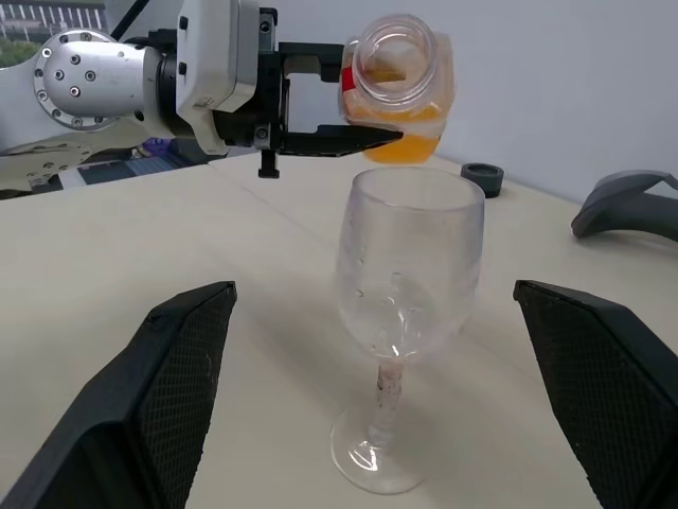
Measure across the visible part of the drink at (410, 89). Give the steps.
Real span ~ 5.6 cm
Edges: (341, 86), (453, 91)
Span in pixels = sqrt((453 - 341)**2 + (91 - 86)**2) = 112 px
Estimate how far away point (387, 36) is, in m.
0.193
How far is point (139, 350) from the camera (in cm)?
6.7
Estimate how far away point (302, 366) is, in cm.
31.6
